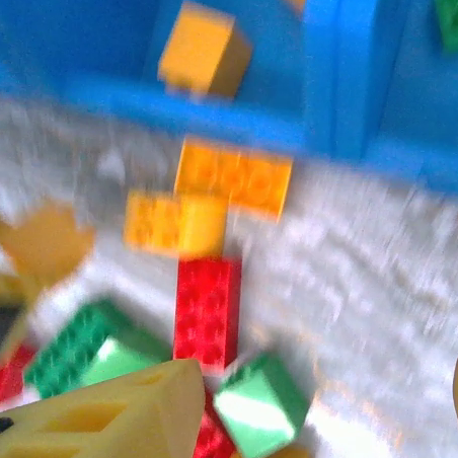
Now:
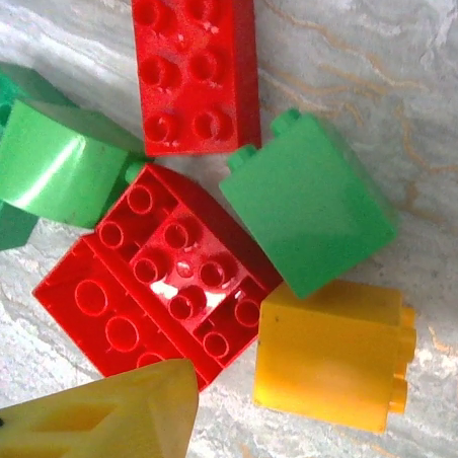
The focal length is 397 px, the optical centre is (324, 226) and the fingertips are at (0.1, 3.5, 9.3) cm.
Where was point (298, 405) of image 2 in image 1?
out of view
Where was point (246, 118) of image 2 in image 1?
[230, 350]
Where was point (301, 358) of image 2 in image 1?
out of view
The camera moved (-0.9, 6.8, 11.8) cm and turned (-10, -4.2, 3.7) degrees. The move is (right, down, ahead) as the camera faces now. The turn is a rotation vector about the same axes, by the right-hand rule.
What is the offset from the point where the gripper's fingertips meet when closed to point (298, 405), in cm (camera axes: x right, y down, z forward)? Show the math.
Same point in image 1: out of view, so can't triangulate
Depth by eye ~ 10.9 cm
Right of the camera = (x - centre x) * depth / focal length = (298 - 324) * 10.9 / 397 = -0.7 cm
Down from the camera = (y - centre y) * depth / focal length = (405 - 226) * 10.9 / 397 = 4.9 cm
From the fingertips = (right, down, depth) - fingertips = (-0.7, 4.9, 10.9) - (0.1, 3.5, 9.3) = (-0.8, 1.4, 1.6) cm
Between the fingers? no
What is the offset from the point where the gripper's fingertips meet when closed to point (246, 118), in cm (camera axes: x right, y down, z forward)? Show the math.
Same point in image 1: (230, 350)
Lens distortion: small
Corrected for the turn = (230, 350) rotated by (10, 4.2, -3.7) degrees = (269, 281)
Disparity in y = 281 - 118 = 163 px
Pixels from centre = 281 - 226 = 55 px
Depth = (focal length * move down - pixels from centre * move ahead) / disparity = (397 * 6.8 - 55 * 11.8) / 163 = (2699.6 - 649) / 163 = 2050.6 / 163 = 12.6 cm
Right of the camera = (x - centre x) * depth / focal length = (246 - 324) * 12.6 / 397 = -2.5 cm
Down from the camera = (y - centre y) * depth / focal length = (118 - 226) * 12.6 / 397 = -3.4 cm
From the fingertips = (right, down, depth) - fingertips = (-2.5, -3.4, 12.6) - (0.1, 3.5, 9.3) = (-2.6, -6.9, 3.3) cm
Between the fingers? no
